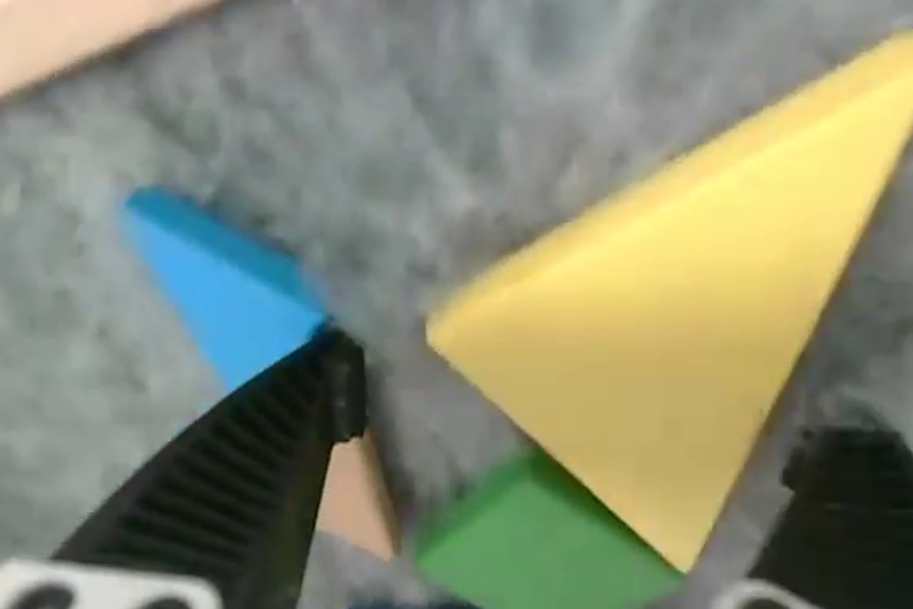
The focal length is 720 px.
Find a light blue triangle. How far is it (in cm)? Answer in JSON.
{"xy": [247, 303], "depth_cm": 10.9}
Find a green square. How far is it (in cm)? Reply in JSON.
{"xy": [528, 548], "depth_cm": 12.9}
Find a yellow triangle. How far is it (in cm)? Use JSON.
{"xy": [640, 335], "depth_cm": 9.6}
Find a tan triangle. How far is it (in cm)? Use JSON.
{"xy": [358, 516], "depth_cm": 13.9}
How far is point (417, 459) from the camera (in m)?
0.136
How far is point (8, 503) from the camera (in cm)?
18.3
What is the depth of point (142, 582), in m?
0.073
